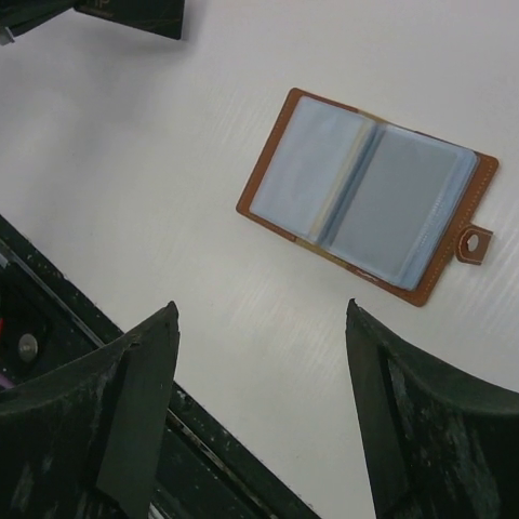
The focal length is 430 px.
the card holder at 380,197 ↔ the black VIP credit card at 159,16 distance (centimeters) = 26
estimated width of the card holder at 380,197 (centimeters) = 10
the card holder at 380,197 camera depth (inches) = 11
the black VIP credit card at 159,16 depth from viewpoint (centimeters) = 37
